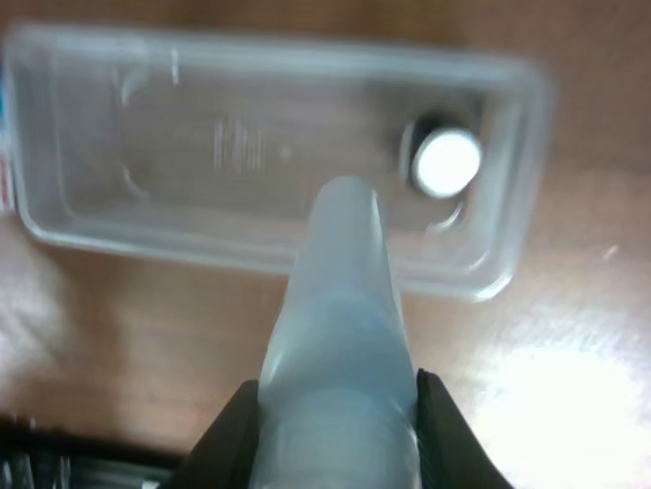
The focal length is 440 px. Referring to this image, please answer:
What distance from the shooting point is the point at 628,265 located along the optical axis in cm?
34.5

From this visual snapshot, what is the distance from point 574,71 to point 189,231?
1.065 ft

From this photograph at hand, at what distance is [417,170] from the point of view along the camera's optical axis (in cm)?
24.0

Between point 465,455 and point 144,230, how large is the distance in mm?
377

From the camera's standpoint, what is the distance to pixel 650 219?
1.095 feet

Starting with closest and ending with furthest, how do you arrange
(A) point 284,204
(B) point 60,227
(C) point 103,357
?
(B) point 60,227
(A) point 284,204
(C) point 103,357

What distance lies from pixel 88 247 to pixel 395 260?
28.2 cm

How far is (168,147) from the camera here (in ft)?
1.20

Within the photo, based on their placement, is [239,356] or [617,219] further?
[239,356]

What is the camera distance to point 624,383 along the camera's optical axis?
14.62 inches

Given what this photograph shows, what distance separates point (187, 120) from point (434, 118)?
19.7cm

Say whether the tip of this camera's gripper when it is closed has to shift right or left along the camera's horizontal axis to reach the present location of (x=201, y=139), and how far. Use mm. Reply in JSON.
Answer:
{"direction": "left", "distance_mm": 100}

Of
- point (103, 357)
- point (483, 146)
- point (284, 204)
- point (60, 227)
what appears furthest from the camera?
point (103, 357)

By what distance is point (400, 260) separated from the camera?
0.37 m

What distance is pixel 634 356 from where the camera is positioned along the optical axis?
0.36m

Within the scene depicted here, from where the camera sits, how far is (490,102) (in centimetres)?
32.6

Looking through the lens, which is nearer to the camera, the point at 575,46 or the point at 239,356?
the point at 575,46

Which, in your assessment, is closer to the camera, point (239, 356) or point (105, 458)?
point (239, 356)

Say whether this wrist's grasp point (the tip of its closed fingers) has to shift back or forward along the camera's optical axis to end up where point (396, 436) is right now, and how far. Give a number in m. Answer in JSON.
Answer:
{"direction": "back", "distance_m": 0.017}

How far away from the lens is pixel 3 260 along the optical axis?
1.375 feet

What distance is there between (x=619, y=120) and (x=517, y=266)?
5.00 inches

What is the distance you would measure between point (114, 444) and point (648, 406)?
51.3 cm

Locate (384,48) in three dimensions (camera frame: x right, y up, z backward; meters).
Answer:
(0.043, 0.145, -0.325)

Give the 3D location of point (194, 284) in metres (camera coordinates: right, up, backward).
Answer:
(-0.120, -0.037, -0.400)

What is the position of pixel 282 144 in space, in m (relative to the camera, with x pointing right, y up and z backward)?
(-0.035, 0.080, -0.353)

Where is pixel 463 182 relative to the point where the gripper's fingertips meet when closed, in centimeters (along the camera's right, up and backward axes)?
(7.5, 6.7, -13.8)

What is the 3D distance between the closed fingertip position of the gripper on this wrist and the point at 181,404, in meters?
0.39
